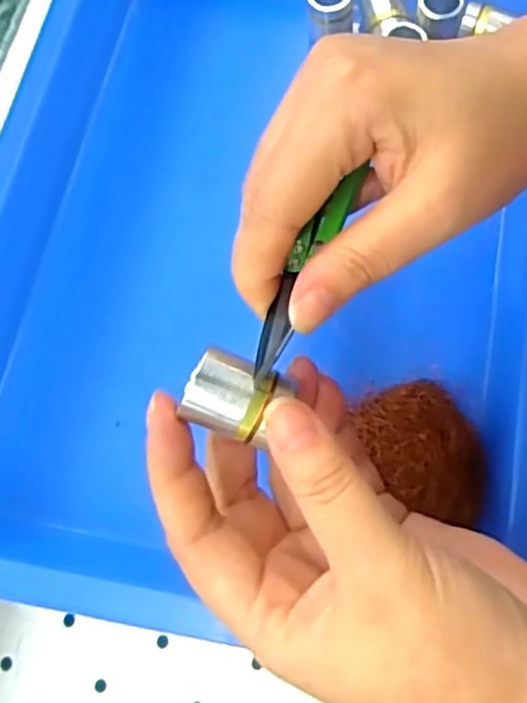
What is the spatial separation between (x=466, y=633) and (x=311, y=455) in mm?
58

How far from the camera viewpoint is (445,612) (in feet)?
0.58

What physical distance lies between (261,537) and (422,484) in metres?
0.07

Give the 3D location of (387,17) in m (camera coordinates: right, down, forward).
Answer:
(0.062, -0.166, 0.307)

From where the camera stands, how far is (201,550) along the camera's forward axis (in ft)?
0.66

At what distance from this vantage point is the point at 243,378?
0.667 feet

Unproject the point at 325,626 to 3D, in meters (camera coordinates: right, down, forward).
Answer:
(0.018, 0.072, 0.192)

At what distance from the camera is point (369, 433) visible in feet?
0.87

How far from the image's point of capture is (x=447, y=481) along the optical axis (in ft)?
0.84

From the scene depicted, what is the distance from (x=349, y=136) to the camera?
174 mm

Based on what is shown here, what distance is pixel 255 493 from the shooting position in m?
0.23

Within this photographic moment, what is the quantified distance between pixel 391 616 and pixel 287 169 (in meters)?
0.12

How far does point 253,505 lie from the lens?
22.7 cm

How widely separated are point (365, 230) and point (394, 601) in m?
0.10

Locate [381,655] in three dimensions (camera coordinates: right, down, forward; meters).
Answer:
(0.031, 0.076, 0.181)

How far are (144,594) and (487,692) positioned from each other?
142 mm

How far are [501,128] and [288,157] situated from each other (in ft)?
0.20

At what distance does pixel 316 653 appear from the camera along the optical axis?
19.2 centimetres
